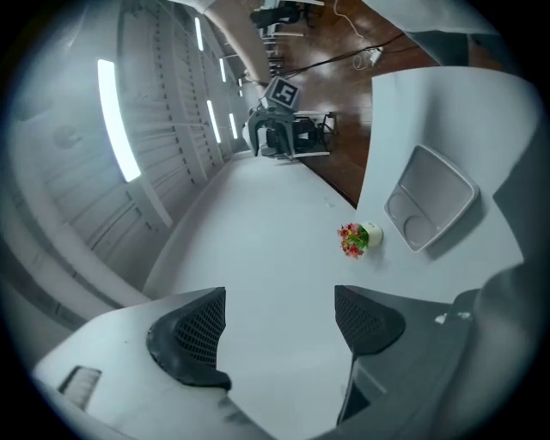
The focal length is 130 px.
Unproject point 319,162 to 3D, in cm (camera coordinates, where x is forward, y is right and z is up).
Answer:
(269.5, 93.1, 129.6)

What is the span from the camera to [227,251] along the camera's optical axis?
4.265ft

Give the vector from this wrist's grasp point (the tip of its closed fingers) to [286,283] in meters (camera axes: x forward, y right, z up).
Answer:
(0.882, 0.065, -0.456)

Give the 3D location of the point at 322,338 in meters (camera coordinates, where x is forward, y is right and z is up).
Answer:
(0.643, 0.291, -0.763)

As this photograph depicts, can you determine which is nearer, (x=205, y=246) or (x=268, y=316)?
(x=268, y=316)

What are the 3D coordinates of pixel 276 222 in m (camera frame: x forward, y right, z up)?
(1.619, -0.017, -0.020)

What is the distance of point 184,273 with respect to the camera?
1.089m

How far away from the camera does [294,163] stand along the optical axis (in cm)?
369.9

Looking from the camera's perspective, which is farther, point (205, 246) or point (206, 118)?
point (206, 118)

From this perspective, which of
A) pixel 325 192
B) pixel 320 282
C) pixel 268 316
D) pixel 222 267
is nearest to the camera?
pixel 268 316

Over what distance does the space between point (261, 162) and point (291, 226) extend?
334.2 centimetres

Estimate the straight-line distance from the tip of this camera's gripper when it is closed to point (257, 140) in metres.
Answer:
0.316

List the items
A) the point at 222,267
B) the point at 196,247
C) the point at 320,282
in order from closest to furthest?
the point at 320,282 < the point at 222,267 < the point at 196,247

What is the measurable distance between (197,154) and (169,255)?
2.267 meters

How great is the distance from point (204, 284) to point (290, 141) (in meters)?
1.255

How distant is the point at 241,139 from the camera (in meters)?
4.903

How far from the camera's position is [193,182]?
2778 mm

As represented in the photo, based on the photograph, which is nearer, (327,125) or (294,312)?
(294,312)

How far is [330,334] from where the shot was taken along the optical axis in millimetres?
651

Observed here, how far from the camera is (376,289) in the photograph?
551 millimetres

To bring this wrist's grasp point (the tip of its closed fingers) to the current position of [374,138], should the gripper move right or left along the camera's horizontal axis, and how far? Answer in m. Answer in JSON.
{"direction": "right", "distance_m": 0.420}

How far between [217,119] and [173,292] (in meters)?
5.226

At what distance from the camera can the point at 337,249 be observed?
1.196 m

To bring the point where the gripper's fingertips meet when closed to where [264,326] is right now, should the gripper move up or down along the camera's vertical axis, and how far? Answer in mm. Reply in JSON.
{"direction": "down", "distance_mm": 676}

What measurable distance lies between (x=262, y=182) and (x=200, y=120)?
301.0cm

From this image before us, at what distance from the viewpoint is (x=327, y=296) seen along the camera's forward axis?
0.867m

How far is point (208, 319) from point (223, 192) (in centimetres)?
275.1
